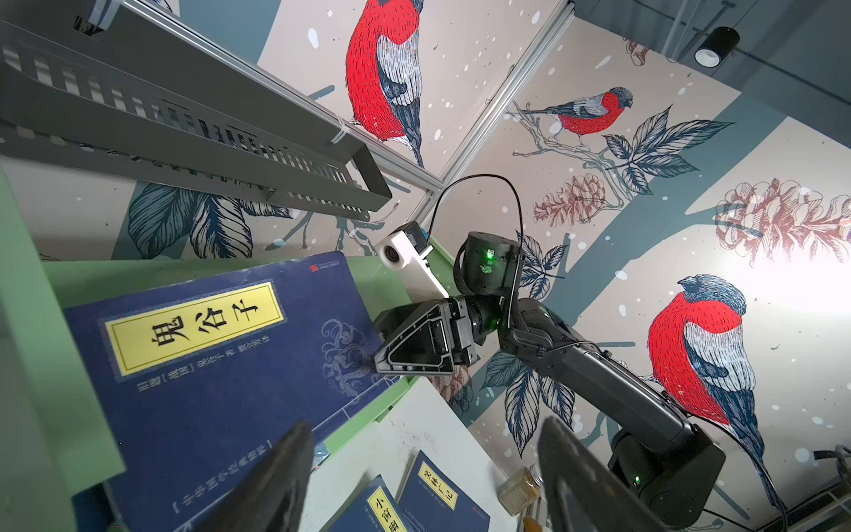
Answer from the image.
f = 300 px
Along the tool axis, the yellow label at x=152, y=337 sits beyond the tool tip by 8 cm.
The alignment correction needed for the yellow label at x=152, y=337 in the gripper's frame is 16 cm left and 3 cm down.
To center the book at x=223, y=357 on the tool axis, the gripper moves 13 cm left and 6 cm down.
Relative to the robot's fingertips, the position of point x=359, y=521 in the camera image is lower.
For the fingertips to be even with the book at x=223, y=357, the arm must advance 9 cm.
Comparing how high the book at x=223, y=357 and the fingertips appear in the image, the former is higher.
